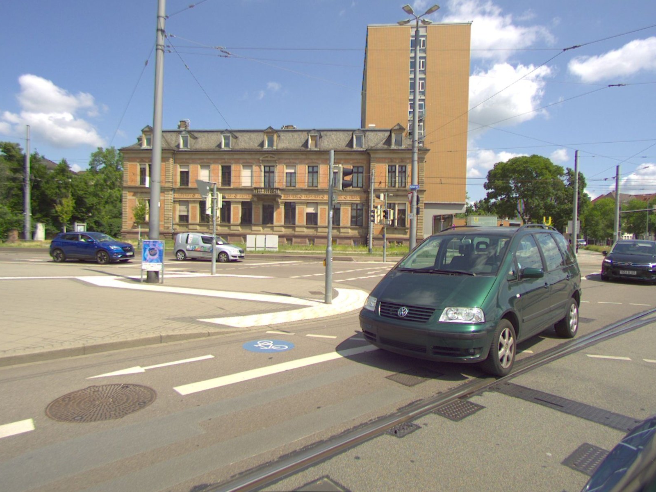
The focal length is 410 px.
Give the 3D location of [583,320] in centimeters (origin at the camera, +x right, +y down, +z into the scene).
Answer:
(485, 136, 807)

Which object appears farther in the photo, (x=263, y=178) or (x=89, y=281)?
(x=263, y=178)

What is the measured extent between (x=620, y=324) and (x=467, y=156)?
6912 cm

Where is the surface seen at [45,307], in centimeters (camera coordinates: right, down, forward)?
(-525, 110, 729)

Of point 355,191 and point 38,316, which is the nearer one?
point 38,316

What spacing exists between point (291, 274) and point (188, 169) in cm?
3586

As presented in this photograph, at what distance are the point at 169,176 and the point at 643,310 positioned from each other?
153ft

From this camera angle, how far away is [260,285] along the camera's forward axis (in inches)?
484

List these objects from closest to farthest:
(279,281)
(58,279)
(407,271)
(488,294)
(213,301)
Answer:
(488,294)
(407,271)
(213,301)
(58,279)
(279,281)

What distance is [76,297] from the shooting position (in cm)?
847

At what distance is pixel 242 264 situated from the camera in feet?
68.7

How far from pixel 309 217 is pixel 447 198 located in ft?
102

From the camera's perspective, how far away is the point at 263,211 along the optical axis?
47828 mm

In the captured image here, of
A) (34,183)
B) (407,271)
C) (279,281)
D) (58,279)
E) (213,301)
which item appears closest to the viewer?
(407,271)

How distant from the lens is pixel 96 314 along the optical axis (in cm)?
689

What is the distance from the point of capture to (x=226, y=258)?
22.2 m

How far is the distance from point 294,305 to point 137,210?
110 feet

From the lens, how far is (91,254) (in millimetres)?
20120

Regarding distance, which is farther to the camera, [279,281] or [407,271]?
[279,281]

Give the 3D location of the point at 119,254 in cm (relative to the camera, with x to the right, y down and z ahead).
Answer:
(-1063, 42, 2018)

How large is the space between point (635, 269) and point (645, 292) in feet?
10.8

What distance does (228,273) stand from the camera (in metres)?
16.8

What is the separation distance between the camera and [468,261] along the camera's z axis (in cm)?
662
